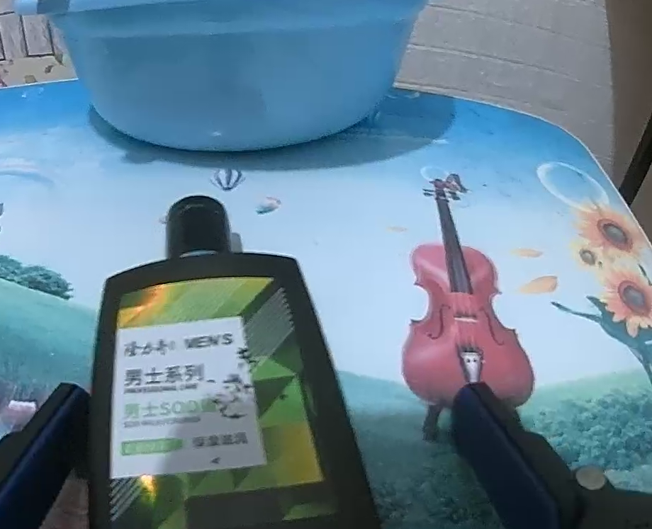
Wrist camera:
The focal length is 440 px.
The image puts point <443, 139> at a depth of 24.1 cm.
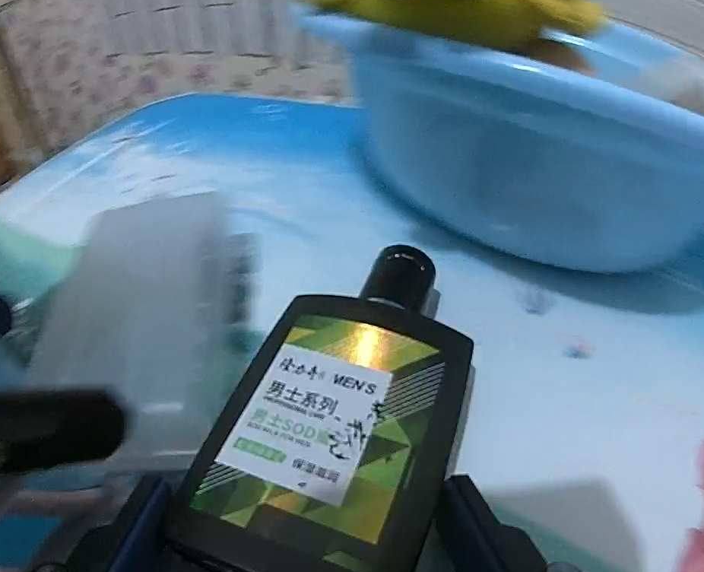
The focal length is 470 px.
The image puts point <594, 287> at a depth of 18.5 cm.
